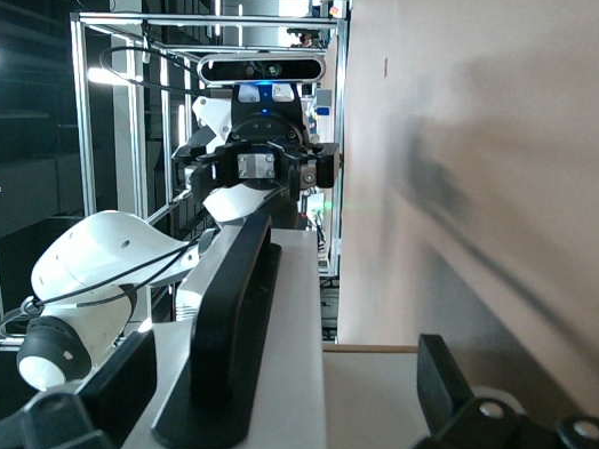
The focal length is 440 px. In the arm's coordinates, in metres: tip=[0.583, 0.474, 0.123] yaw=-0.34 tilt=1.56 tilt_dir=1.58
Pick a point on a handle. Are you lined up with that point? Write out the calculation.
Handle: pixel (225, 329)
Spot straight below the gripper: (290, 342)
Gap right in the picture ≈ 0.006 m (measured parallel to the ground, though from here the point appears left of the landing spot)
Gap up in the picture ≈ 0.000 m
Picture right, in the arm's axes = (cos(yaw), sin(yaw)) = (cos(-0.34), sin(-0.34)) = (0.943, -0.333)
Picture up, in the arm's axes = (-sin(yaw), cos(yaw)) = (0.333, 0.943)
Move = gap right × picture right + gap up × picture up = 0.006 × (0.943, -0.333) + 0.000 × (0.333, 0.943) = (0.006, -0.002) m
Goal = tip + move = (0.583, 0.474) + (0.006, -0.002) = (0.589, 0.472) m
Distance to move = √(0.006² + (-0.002)²) = 0.006 m
Lined up (within 0.02 m)? 0.006 < 0.02, so yes
